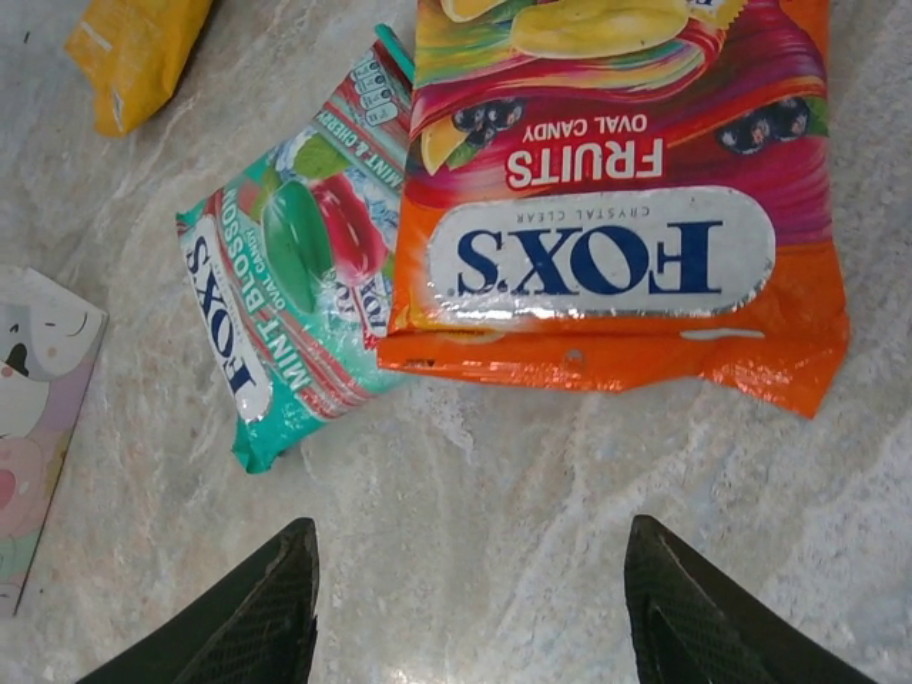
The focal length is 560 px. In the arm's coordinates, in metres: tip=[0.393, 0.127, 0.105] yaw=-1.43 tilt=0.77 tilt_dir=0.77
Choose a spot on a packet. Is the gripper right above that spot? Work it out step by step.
Packet: pixel (619, 224)
Going straight down, the gripper lands at: (622, 488)
Error right in the picture ≈ 0.011 m
Error up in the picture ≈ 0.075 m
Picture right, in the arm's axes = (cos(yaw), sin(yaw)) = (cos(-1.43), sin(-1.43)) = (0.140, -0.990)
Picture up, in the arm's axes = (-sin(yaw), cos(yaw)) = (0.990, 0.140)
Move = error right * picture right + error up * picture up = 0.011 * (0.140, -0.990) + 0.075 * (0.990, 0.140) = (0.076, 0.000) m
Target = tip + move = (0.393, 0.127) + (0.076, 0.000) = (0.469, 0.127) m
Distance to move = sqrt(0.076^2 + 0.000^2) = 0.076 m
Lined up (within 0.02 m)? 0.076 >= 0.02, so no
